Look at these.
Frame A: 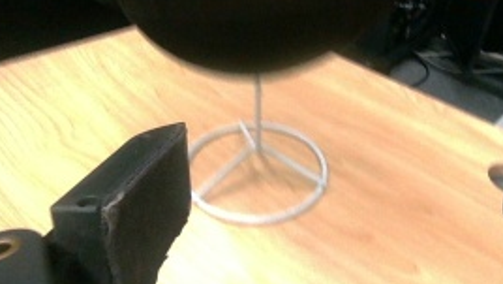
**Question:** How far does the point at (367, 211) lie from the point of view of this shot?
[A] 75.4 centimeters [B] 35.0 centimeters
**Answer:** [B] 35.0 centimeters

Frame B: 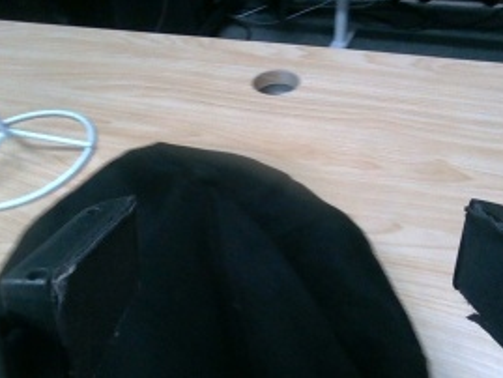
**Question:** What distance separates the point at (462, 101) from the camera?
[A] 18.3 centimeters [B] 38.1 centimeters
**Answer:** [B] 38.1 centimeters

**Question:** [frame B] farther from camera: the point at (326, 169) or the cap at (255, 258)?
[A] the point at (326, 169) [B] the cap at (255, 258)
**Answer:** [A] the point at (326, 169)

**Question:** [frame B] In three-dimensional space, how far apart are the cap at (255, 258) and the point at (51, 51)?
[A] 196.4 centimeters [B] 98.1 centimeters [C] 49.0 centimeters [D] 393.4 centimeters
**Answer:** [C] 49.0 centimeters

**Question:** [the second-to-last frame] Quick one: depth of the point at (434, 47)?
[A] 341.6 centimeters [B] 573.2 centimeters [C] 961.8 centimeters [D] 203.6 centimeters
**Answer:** [D] 203.6 centimeters

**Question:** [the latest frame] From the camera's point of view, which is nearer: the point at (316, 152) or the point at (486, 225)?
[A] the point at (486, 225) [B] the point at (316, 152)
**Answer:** [A] the point at (486, 225)

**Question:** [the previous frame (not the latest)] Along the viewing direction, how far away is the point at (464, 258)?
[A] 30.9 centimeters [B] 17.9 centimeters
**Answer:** [A] 30.9 centimeters

